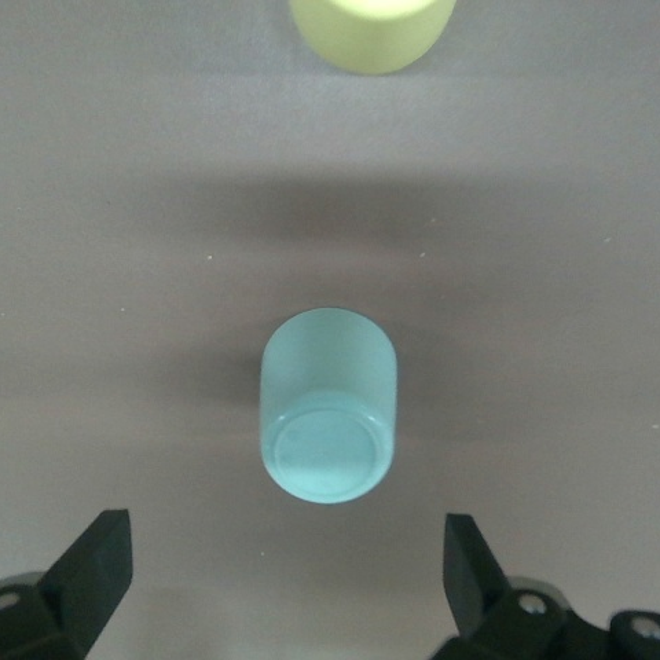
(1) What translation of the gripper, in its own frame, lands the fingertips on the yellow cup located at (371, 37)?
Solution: Right by 1.1 inches, up by 6.4 inches, forward by 1.9 inches.
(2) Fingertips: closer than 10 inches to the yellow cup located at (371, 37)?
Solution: Yes.
